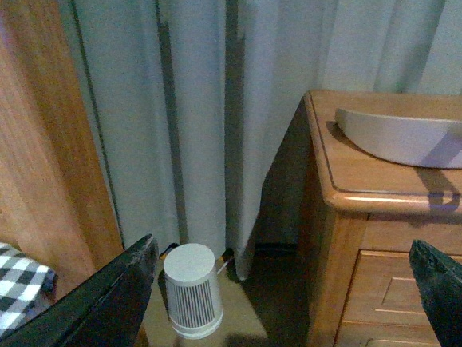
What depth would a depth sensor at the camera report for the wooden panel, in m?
Around 0.236 metres
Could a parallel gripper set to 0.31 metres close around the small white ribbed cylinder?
Yes
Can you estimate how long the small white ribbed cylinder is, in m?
Around 0.233 metres
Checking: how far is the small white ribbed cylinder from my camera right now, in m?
Around 0.732 metres
